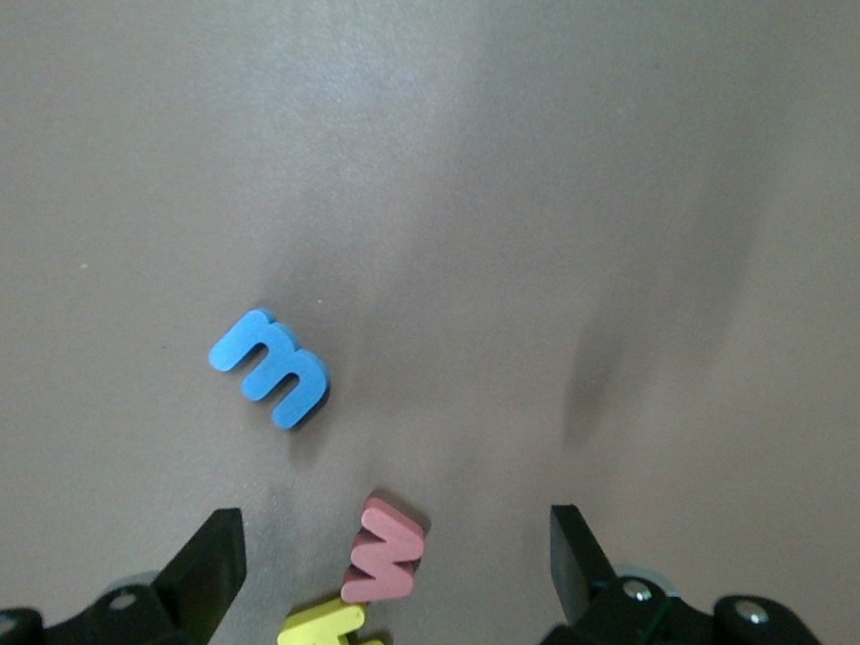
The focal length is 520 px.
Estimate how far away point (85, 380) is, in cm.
17.3
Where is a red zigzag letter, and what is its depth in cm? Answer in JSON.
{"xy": [386, 550], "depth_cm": 17.9}
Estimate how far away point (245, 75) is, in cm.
16.5
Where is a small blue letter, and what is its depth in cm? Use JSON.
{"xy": [258, 328], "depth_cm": 16.6}
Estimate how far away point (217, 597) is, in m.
0.129
